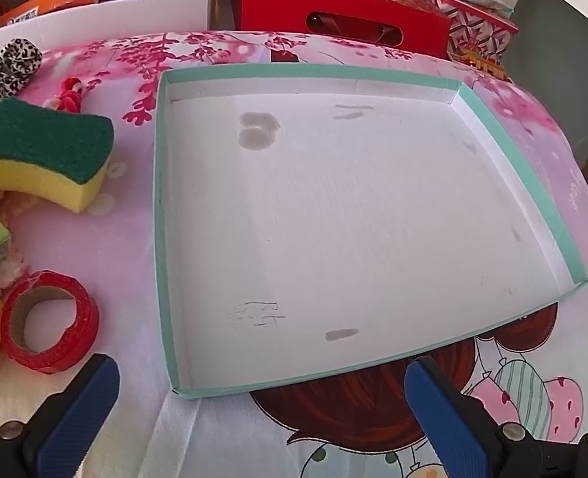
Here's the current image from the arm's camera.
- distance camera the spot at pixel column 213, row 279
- From the lens, the spot at pixel column 213, row 279 is about 0.185 m away.
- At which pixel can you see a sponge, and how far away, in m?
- column 37, row 161, 0.150 m
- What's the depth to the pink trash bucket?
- There isn't a pink trash bucket in this view.
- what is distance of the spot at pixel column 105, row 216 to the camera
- From the viewpoint of this photo, the spot at pixel column 105, row 216 is 0.194 m away.
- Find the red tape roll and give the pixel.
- column 49, row 326
